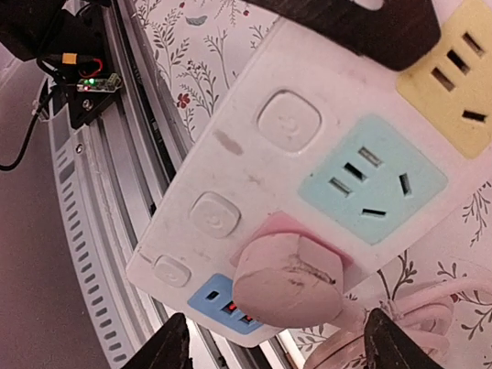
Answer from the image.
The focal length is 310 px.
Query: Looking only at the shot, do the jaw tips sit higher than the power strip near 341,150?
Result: no
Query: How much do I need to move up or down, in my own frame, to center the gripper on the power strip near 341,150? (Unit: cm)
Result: up: 5.6 cm
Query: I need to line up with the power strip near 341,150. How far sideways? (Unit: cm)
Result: right: 1.7 cm
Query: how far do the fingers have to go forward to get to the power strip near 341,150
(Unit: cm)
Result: 1.5 cm
